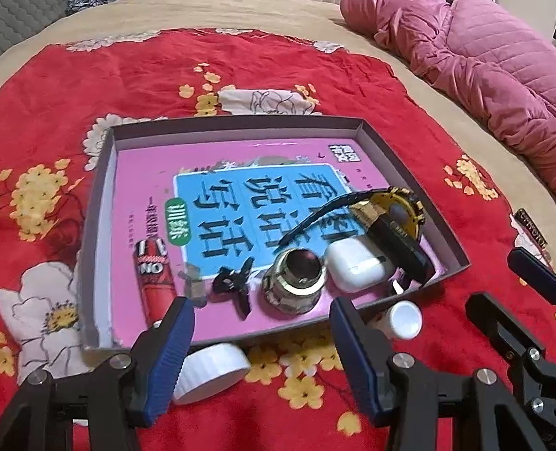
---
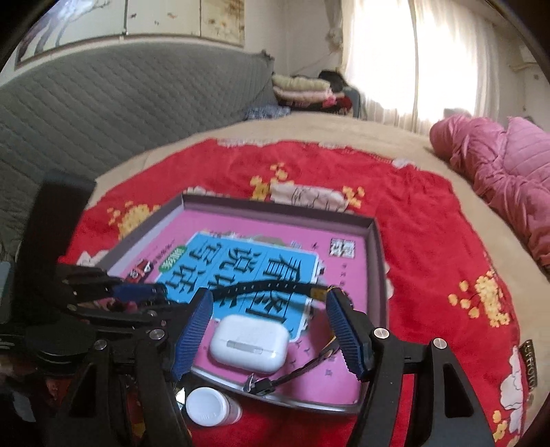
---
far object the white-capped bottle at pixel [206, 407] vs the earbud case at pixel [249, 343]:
the earbud case
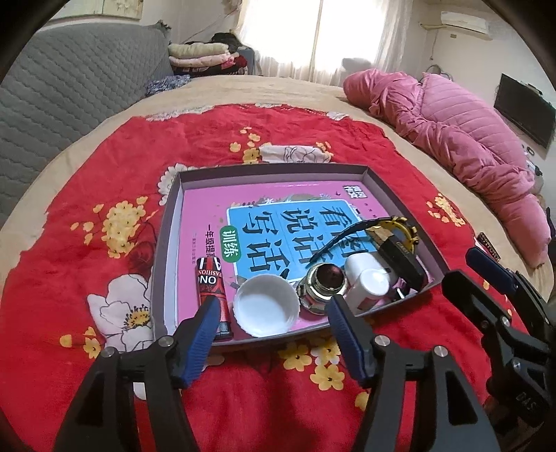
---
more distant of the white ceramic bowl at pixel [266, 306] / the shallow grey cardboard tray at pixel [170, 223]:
the shallow grey cardboard tray
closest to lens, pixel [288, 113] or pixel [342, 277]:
pixel [342, 277]
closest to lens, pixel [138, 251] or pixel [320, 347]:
pixel [320, 347]
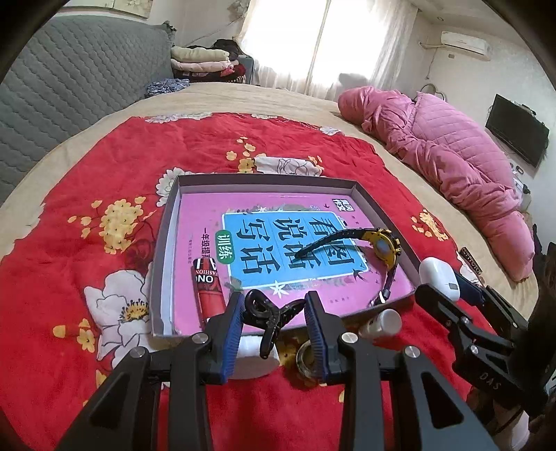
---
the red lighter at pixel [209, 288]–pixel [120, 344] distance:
10 centimetres
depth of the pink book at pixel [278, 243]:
25 centimetres
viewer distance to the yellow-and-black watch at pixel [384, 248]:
25 centimetres
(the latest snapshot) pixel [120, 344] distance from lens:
12 centimetres
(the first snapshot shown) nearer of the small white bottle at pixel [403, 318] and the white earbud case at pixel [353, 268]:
the small white bottle
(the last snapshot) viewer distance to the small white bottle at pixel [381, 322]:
17 centimetres
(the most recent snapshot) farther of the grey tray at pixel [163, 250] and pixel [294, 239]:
pixel [294, 239]
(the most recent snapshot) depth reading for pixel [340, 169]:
46 centimetres
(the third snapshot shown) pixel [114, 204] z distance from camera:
23 centimetres
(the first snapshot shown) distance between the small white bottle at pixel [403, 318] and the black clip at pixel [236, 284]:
12 centimetres
